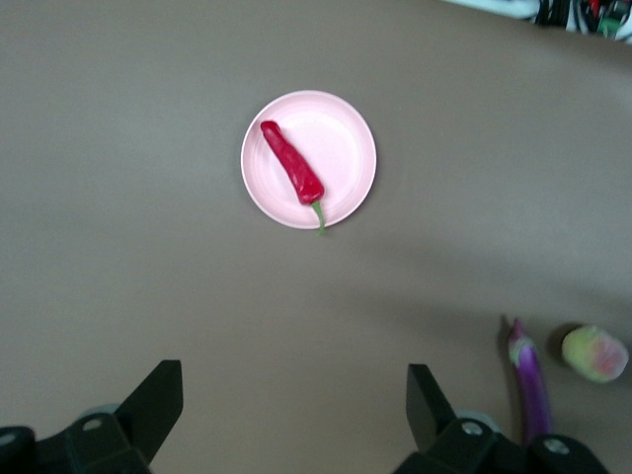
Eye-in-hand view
the pink plate range from camera ... 57 cm
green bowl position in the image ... Not in this picture
